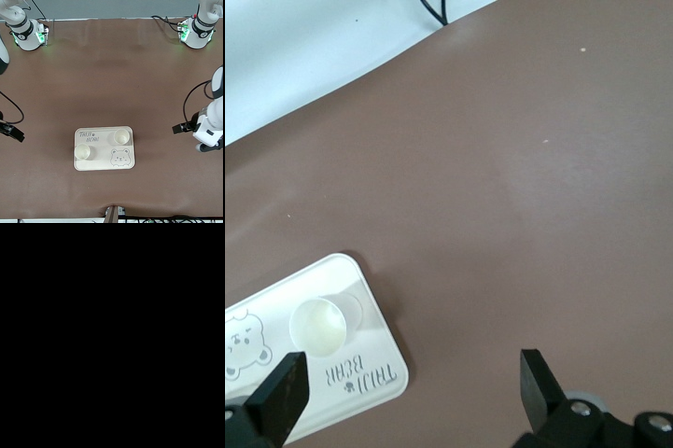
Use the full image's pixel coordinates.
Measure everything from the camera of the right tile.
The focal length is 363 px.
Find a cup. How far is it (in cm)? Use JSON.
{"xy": [319, 327], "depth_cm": 50.4}
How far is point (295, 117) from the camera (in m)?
0.53
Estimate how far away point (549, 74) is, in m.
0.47
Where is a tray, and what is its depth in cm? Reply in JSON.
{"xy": [375, 341], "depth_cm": 51.6}
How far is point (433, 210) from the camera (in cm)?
50.3
